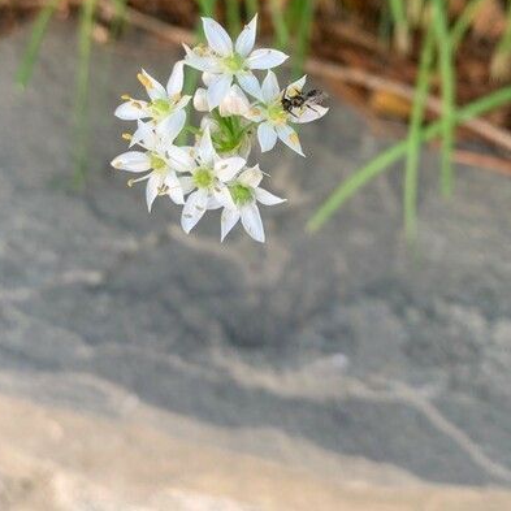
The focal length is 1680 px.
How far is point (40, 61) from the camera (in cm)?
38.3
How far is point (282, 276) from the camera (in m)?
0.345
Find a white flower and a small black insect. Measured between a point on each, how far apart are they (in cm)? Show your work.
White flower: at (230, 59), depth ≈ 23.9 cm
Small black insect: at (302, 100), depth ≈ 24.1 cm
Difference across the image ≈ 1.2 cm
Depth difference = 24.1 − 23.9 = 0.2 cm
Straight-line distance = √(difference across the image² + depth difference²) = √(1.2² + 0.2²) = 1.2 cm
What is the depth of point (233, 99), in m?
0.233
